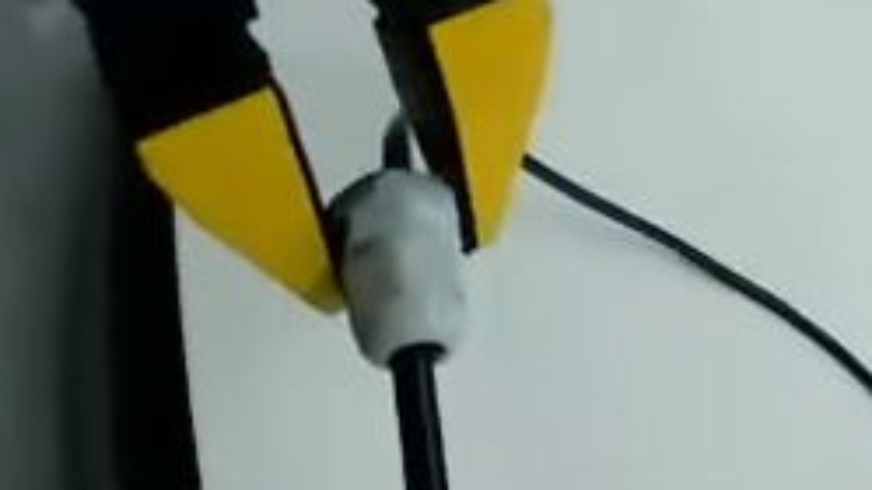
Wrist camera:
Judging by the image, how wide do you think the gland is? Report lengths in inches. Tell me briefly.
Maybe 0.8 inches.
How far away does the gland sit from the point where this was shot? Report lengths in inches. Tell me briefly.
Depth: 4.4 inches.
